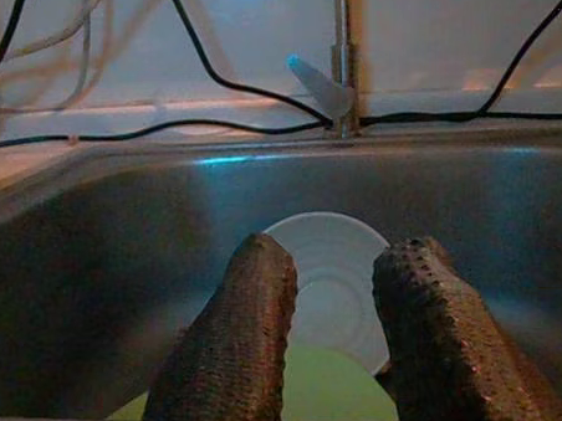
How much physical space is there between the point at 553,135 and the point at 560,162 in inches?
1.70

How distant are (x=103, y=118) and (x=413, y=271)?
1.790ft

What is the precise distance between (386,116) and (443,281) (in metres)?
0.494

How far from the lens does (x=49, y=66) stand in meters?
0.560

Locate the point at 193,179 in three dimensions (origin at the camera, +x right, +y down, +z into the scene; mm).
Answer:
(-86, -30, 489)

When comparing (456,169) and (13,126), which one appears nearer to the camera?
(456,169)

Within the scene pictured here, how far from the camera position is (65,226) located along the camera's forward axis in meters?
0.401

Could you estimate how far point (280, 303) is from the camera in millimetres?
80

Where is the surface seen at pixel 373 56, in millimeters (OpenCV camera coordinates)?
(101, -167, 532)

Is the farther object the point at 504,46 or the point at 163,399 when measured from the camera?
the point at 504,46

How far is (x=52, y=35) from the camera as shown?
543 millimetres

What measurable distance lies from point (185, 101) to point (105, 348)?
283mm

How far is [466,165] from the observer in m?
0.466

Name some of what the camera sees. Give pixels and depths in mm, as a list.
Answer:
- white bowl [327, 303]: 461 mm

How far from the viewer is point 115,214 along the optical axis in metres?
0.453

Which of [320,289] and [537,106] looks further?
[537,106]

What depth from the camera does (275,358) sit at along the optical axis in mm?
68

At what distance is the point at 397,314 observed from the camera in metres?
0.086
